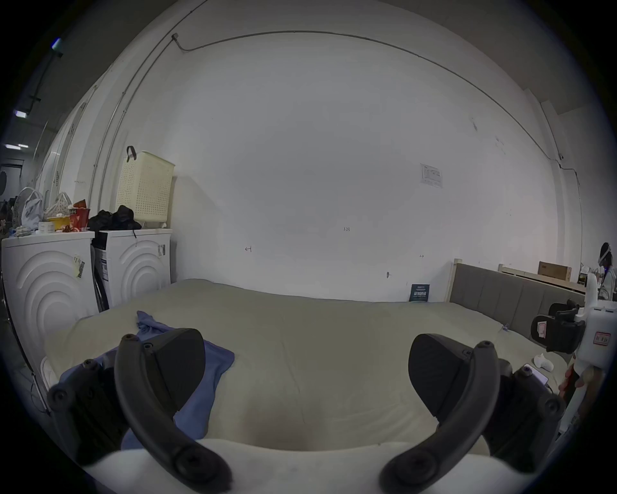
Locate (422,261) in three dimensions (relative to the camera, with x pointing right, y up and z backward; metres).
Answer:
(0.848, -0.101, -1.197)

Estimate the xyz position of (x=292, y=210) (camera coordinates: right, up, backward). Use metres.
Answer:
(-0.107, 0.242, -1.173)

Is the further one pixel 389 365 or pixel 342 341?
pixel 342 341

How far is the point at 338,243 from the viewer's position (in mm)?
1187

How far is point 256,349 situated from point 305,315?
14.38 inches

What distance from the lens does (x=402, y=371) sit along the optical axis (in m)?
0.446

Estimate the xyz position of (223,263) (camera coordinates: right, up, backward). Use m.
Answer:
(-0.603, -0.111, -1.194)

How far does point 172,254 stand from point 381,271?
5.243 ft

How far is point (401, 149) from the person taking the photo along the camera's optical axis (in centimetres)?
114.2

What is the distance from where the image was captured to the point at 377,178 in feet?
3.804

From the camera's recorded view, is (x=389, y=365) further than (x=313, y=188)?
No

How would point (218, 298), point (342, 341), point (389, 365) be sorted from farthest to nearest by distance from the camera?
point (218, 298) → point (342, 341) → point (389, 365)

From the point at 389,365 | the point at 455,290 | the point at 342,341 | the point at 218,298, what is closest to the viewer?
the point at 389,365

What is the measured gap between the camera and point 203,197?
1164mm

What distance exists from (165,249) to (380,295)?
61.32 inches

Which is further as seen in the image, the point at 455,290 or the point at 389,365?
the point at 455,290

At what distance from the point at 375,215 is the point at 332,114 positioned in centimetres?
82.5

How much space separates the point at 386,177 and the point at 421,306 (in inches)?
36.39

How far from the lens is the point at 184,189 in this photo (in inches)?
45.57

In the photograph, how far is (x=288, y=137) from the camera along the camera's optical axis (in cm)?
113.6

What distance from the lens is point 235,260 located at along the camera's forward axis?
46.97 inches

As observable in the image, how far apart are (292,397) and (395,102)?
1.936m

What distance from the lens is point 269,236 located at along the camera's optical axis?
46.59 inches
